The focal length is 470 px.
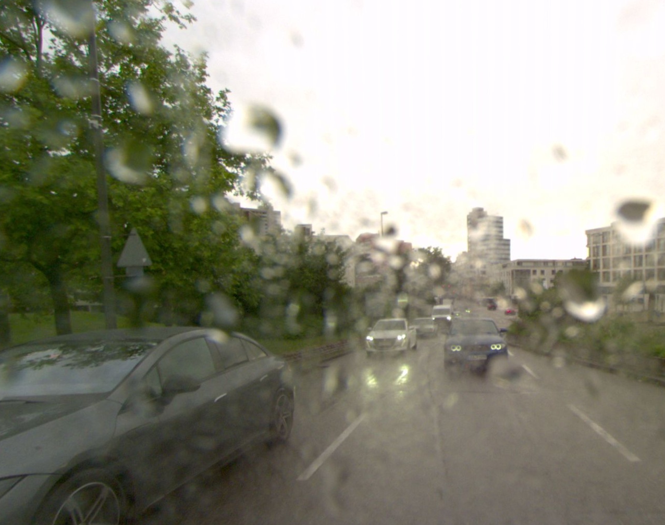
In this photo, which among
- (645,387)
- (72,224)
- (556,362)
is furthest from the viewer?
(72,224)

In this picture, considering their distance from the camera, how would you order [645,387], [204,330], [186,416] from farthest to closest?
[204,330] → [645,387] → [186,416]

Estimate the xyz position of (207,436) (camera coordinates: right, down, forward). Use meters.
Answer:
(-1.04, 1.55, 4.50)

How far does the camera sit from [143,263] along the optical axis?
1009 cm

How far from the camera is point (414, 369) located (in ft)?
46.0

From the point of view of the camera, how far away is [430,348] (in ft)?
70.1

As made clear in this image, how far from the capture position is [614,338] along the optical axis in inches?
457

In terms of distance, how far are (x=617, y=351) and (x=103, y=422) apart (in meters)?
11.0

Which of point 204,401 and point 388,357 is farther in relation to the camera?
point 388,357

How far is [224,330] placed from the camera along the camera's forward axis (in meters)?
19.7

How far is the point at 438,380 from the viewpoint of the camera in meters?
11.4

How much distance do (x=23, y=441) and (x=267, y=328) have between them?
16.4 m

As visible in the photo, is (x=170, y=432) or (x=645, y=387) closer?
(x=170, y=432)

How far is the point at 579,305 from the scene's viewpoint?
18.6m

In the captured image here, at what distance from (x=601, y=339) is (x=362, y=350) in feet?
39.4

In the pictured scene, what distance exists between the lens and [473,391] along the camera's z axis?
30.5 ft

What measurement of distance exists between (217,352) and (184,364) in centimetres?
57

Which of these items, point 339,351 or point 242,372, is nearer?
point 242,372

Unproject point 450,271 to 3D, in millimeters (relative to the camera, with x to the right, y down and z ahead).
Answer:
(15178, 952, 59456)

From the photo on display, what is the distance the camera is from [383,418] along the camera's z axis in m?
7.54

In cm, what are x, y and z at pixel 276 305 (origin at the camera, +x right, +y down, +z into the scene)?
(-208, 188, 2139)

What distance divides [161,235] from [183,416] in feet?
42.2

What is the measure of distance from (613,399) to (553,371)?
414cm
